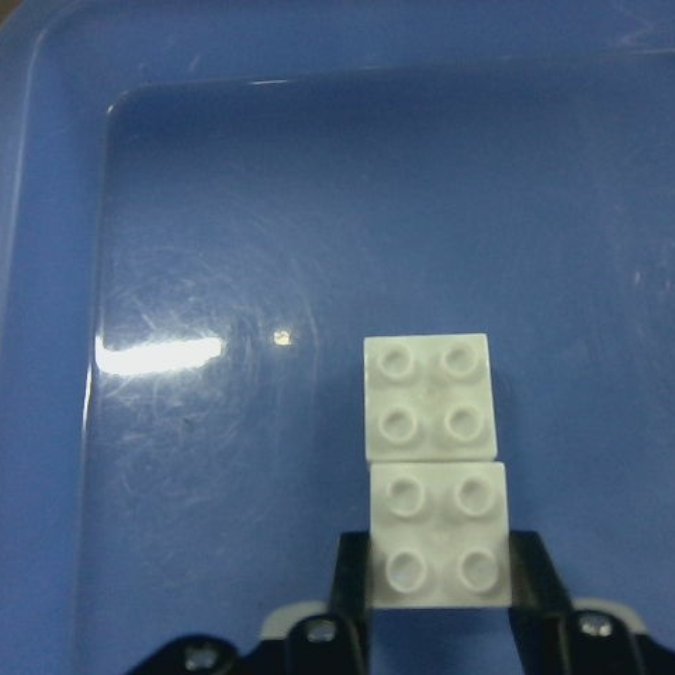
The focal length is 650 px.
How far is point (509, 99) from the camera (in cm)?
22.1
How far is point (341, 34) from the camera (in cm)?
21.4
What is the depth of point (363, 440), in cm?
18.0
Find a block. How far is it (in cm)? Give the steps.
Position in the image: (426, 390)
Edges: (364, 400), (491, 397)
Span in the image = sqrt((491 - 364)^2 + (400 - 397)^2) = 127 px
Real span ≈ 3.2 cm
Depth = focal length * real span / span in the image = 650 * 3.2 / 127 = 16.4 cm
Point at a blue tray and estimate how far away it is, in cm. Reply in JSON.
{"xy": [221, 190], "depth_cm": 20.9}
